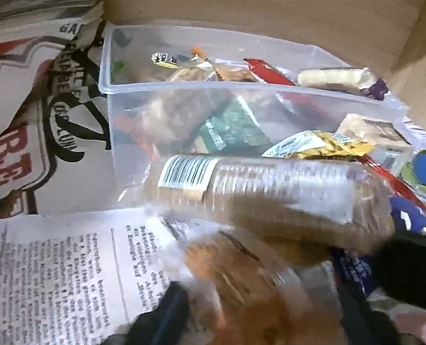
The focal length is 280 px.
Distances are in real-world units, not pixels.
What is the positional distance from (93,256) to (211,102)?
10.3 cm

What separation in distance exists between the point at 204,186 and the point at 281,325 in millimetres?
65

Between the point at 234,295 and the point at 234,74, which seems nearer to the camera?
the point at 234,295

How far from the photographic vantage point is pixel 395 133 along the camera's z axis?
0.208 meters

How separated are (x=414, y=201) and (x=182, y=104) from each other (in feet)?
0.558

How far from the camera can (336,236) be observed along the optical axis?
0.086m

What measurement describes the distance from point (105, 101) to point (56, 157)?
0.088m

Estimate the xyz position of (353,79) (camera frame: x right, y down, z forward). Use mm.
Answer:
(116, -85, 214)

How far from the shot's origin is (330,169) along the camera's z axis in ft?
0.314

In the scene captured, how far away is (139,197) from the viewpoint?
0.174 m

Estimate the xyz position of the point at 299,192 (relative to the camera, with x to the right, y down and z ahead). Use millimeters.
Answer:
(31, 7, 98)

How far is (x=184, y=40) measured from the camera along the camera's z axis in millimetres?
270

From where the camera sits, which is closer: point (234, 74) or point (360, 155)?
point (360, 155)

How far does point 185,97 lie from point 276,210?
81mm

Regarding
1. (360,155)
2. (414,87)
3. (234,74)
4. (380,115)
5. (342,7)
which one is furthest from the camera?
(414,87)

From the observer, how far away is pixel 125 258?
13.6cm

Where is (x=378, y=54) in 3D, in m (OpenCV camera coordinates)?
(0.283, -0.228, 0.418)

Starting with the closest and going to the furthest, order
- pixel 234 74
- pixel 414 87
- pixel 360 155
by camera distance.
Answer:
pixel 360 155, pixel 234 74, pixel 414 87

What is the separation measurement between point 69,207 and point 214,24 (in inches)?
12.09

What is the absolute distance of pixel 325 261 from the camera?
0.099 metres

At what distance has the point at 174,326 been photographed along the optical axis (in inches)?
3.37

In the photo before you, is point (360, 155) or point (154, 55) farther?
point (154, 55)

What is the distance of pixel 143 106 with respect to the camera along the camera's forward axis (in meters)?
0.144
